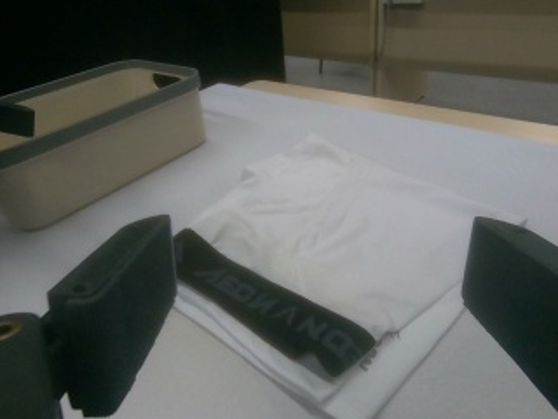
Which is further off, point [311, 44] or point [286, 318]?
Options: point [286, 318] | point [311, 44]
point [311, 44]
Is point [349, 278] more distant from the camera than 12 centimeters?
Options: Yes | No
Yes
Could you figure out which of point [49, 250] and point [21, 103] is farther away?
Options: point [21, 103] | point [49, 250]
point [21, 103]
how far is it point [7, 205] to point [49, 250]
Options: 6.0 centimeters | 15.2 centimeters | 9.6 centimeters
6.0 centimeters
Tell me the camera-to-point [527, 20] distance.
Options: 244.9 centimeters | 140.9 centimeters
140.9 centimeters
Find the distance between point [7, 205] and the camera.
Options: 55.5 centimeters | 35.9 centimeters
35.9 centimeters
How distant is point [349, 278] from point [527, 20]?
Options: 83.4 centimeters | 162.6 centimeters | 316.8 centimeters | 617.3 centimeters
162.6 centimeters
